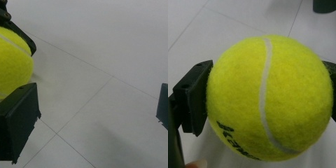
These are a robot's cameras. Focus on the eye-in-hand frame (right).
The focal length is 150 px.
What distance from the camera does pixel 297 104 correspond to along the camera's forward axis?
0.208ft

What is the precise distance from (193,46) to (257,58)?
0.297ft

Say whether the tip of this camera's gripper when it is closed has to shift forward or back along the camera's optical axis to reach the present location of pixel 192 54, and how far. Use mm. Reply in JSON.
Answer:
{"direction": "forward", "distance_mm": 26}

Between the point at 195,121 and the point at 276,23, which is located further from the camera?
the point at 276,23

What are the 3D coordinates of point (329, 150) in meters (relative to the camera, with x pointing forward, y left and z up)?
(0.118, -0.061, -0.053)

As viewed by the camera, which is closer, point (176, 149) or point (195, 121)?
point (176, 149)

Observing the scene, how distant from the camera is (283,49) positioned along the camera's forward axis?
2.78 inches

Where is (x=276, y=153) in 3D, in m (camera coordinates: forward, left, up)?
(0.069, -0.011, -0.032)

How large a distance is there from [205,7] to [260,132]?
0.477 feet

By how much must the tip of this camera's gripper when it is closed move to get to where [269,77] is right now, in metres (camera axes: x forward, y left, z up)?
(-0.044, 0.000, -0.002)

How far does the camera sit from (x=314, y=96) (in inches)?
2.60

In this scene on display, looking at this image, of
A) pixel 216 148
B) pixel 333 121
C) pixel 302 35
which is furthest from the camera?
pixel 302 35

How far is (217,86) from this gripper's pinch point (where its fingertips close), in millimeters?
43

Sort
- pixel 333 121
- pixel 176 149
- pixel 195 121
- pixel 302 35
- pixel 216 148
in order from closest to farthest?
1. pixel 176 149
2. pixel 195 121
3. pixel 216 148
4. pixel 333 121
5. pixel 302 35

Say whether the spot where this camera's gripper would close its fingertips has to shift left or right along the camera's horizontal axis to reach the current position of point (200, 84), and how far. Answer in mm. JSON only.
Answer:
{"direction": "left", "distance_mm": 35}

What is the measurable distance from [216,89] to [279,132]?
0.114 feet

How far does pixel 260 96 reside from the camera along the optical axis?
6.3 centimetres

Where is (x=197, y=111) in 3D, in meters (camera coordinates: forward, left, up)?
(0.080, 0.029, -0.015)

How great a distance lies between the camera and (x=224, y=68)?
2.81 inches

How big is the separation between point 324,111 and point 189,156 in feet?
0.296

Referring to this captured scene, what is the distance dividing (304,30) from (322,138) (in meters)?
0.113

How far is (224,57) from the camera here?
2.97 inches

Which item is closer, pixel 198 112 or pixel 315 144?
pixel 198 112

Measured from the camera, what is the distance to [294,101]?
0.208ft

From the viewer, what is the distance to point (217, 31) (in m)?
0.147

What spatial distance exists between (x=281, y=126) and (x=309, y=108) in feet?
0.047

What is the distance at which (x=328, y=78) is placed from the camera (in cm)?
7.5
